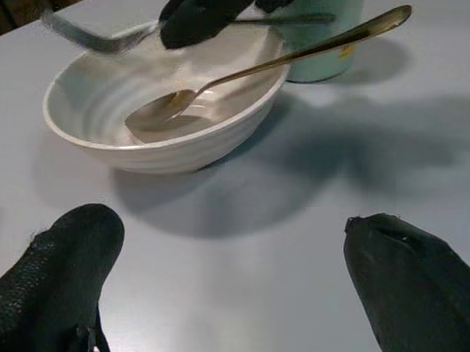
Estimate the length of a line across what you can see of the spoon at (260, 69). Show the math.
True span: about 19.6 cm
Edge pixels: (128, 125), (411, 6)
Apparent span = sqrt((411 - 128)^2 + (125 - 6)^2) = 307 px
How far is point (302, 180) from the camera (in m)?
0.235
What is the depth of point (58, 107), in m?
0.248
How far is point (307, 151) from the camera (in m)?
0.250
